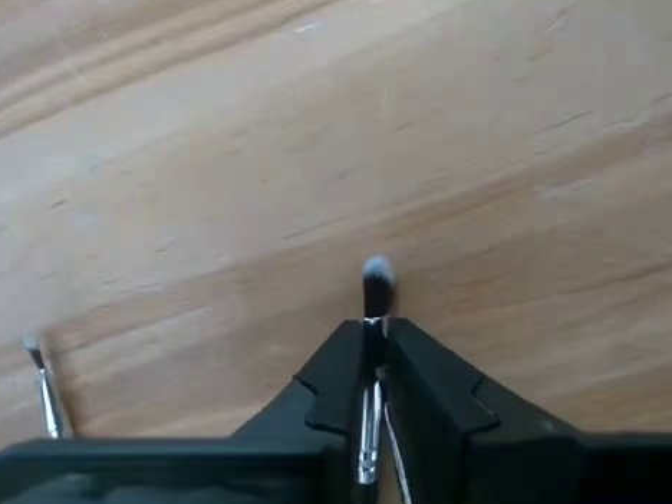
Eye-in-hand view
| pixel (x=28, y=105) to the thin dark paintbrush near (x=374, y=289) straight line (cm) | 10.5 |
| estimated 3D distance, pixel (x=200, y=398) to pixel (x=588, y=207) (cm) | 10.5 |
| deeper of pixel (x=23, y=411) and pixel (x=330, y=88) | pixel (x=23, y=411) |
